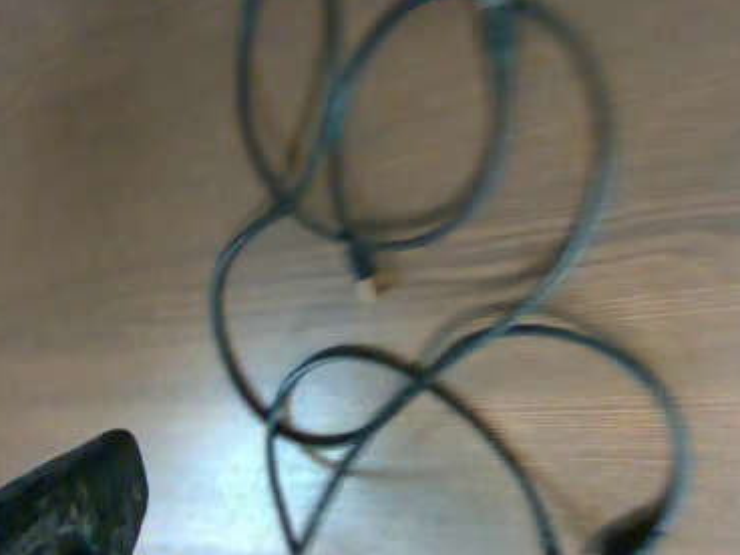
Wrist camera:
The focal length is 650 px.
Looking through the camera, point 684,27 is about 245 millimetres away.
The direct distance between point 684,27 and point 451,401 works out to 223 millimetres.
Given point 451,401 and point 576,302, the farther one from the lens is point 451,401.
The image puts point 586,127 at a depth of 279 millimetres.
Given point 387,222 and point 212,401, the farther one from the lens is point 212,401.
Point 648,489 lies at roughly 316 millimetres from the camera.
